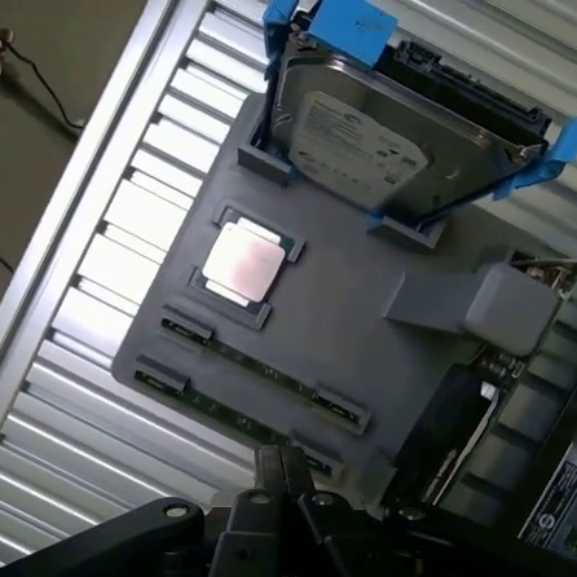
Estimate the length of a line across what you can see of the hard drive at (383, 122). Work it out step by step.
Actual size: about 10.0 cm
Opposite edges: (279, 65), (496, 184)
Size in pixels = sqrt((496 - 279)^2 + (184 - 65)^2) = 247 px
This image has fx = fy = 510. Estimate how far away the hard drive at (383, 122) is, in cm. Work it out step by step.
Distance = focal length * actual size / size in pixels = 510 * 10.0 / 247 = 20.6 cm
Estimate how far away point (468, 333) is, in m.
0.20
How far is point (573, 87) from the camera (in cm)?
32.6
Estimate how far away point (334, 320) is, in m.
0.33
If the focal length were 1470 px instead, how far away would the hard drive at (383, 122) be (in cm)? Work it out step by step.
Distance = focal length * actual size / size in pixels = 1470 * 10.0 / 247 = 59.5 cm
